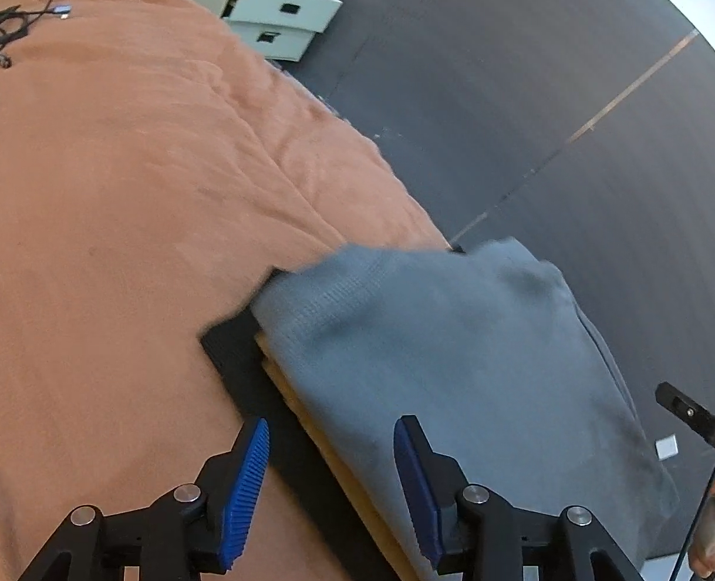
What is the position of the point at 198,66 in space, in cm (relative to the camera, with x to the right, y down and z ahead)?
(-15.2, -23.1, 28.8)

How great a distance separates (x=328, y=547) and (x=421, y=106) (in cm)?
117.0

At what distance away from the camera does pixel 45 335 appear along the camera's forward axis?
123 millimetres

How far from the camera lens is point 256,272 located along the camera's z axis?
0.672 feet

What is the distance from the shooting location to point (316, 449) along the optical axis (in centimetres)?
15.7

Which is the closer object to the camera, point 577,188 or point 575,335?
point 575,335

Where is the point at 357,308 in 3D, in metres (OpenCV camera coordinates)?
(0.000, 0.008, 0.157)

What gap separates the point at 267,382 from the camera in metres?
0.163

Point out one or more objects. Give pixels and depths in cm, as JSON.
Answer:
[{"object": "folded grey garment", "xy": [449, 369], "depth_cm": 17.4}, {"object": "orange bedspread", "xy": [79, 252], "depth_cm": 15.2}]

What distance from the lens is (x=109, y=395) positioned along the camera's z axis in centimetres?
12.9

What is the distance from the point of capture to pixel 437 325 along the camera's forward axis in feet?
0.589

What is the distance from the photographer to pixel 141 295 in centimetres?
16.1

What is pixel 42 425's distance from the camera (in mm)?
104

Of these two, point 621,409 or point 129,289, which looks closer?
point 129,289

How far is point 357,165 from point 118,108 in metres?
0.215

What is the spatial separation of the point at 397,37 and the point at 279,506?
4.127 feet

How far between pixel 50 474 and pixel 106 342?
6.9cm
